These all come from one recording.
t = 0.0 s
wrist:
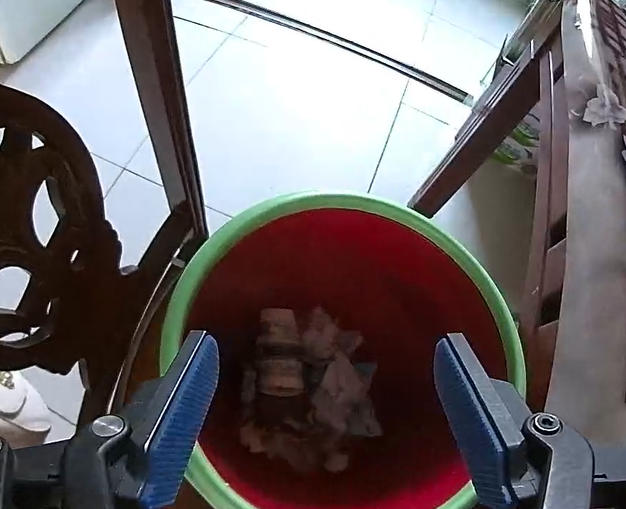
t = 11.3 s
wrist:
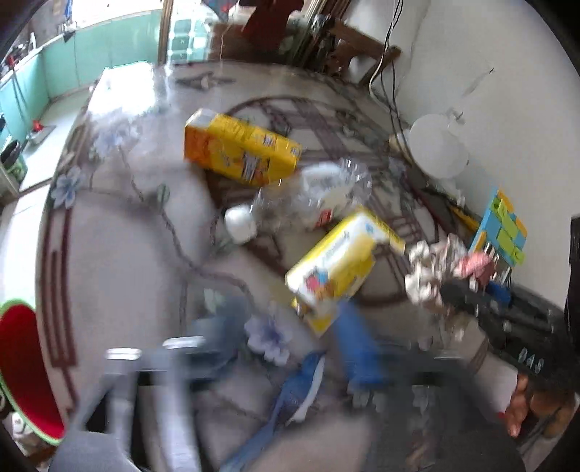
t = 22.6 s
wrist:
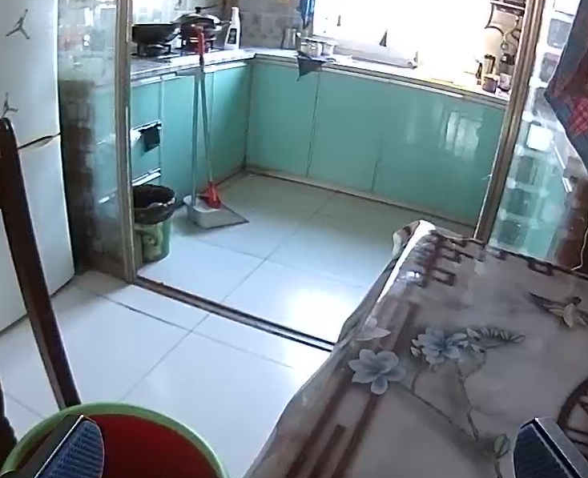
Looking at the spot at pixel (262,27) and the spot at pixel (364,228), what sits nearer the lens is the spot at pixel (364,228).
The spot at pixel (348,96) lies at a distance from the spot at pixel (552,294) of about 87.3 inches.
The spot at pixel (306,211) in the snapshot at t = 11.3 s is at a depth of 8.8 inches.
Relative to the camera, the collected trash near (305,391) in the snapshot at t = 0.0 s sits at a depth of 17.7 inches.
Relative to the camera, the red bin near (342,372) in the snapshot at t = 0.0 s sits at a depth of 17.9 inches.
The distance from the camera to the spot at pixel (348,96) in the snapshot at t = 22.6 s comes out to 105.7 inches.
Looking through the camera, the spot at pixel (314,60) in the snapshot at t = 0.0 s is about 50.2 inches away.
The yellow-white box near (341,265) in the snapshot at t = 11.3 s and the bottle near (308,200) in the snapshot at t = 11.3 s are 3.0 inches apart.
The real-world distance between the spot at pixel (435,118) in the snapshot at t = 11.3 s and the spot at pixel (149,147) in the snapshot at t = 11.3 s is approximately 22.8 inches.
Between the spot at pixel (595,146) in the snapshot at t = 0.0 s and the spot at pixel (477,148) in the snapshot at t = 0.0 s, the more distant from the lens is the spot at pixel (477,148) in the snapshot at t = 0.0 s.
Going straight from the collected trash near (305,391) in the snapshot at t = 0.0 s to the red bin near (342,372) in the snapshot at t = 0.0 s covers 1.7 inches.
